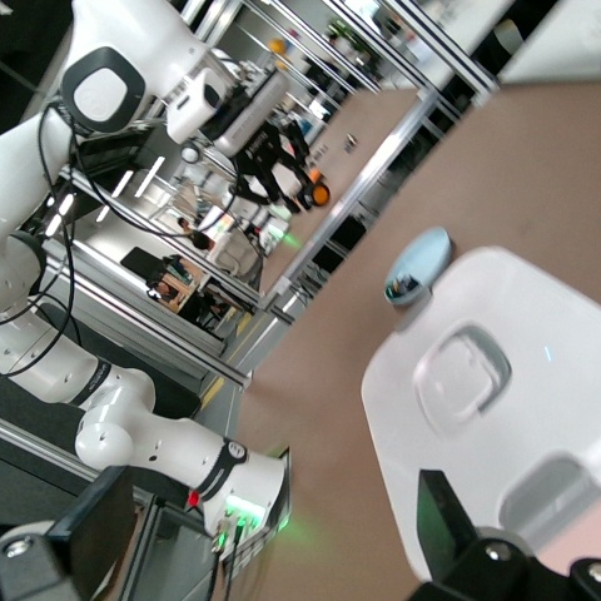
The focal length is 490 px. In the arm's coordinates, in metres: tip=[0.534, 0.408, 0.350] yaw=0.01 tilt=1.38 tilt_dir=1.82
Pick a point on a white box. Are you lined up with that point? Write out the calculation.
White box: pixel (574, 374)
Going straight down, the gripper lands: right of the picture
Offset right in the picture ≈ 0.071 m (as if seen from straight overhead; perspective puts the point's pixel left of the landing spot)
Offset up in the picture ≈ 0.160 m
Picture right, in the arm's axes = (cos(yaw), sin(yaw)) = (cos(0.01), sin(0.01)) = (1.000, 0.010)
Picture up, in the arm's axes = (-sin(yaw), cos(yaw)) = (-0.010, 1.000)
Move = offset right * picture right + offset up * picture up = 0.071 * (1.000, 0.010) + 0.160 * (-0.010, 1.000) = (0.069, 0.161) m
New position = tip + move = (0.534, 0.408) + (0.069, 0.161) = (0.603, 0.569) m
Length of the move = sqrt(0.069^2 + 0.161^2) = 0.175 m
Lined up (within 0.02 m)? 0.175 >= 0.02, so no
